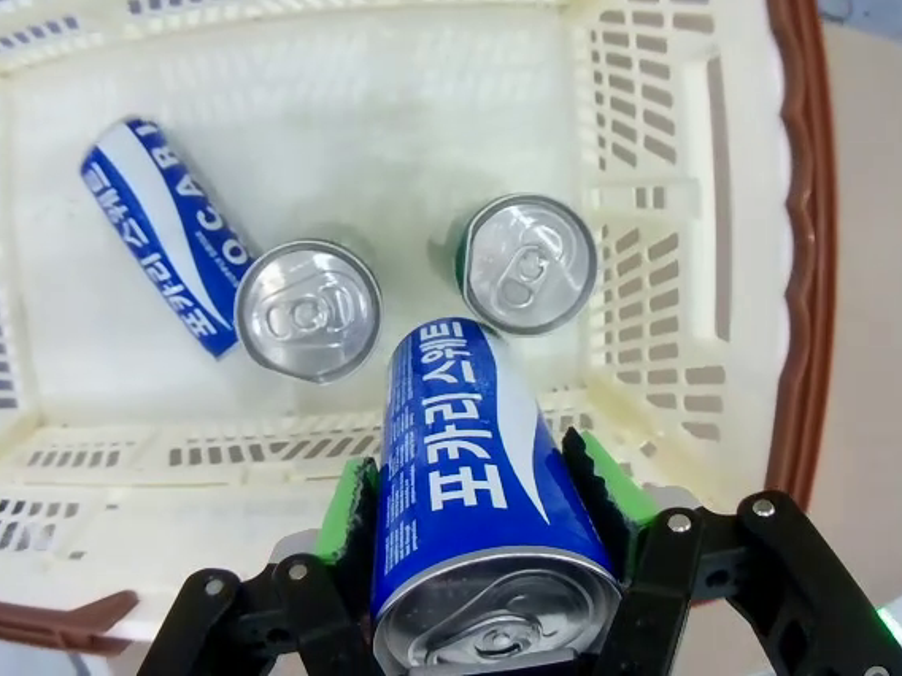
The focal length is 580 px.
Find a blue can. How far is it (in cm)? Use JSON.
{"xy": [475, 524], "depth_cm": 10.1}
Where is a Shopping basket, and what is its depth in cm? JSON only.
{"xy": [691, 215], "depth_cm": 20.9}
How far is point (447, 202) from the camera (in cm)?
32.5
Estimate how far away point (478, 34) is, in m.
0.310
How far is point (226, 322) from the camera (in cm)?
27.3
